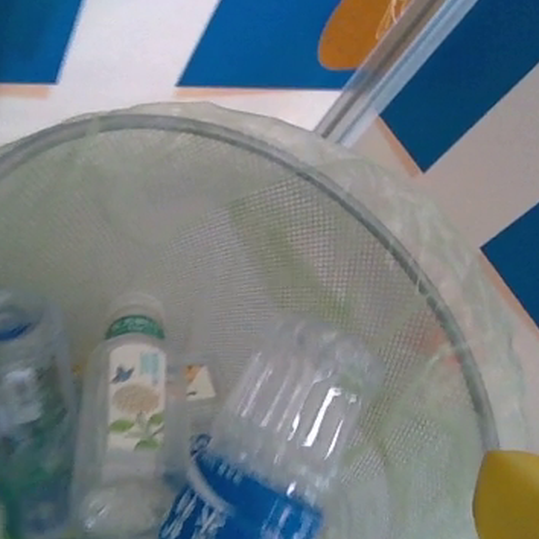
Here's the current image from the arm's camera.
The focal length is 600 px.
Which piece, left or right, would the blue label near <258, 498> land in if the picture were sliced top to bottom at a point between the blue label near <258, 498> and the white-labelled bottle near <130, 407>? Answer in JSON. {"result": "right"}
Asked to hand over the right-hand one of the two as seen in the picture, which would you give, the white-labelled bottle near <130, 407> or the blue label near <258, 498>? Answer in JSON. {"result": "the blue label"}
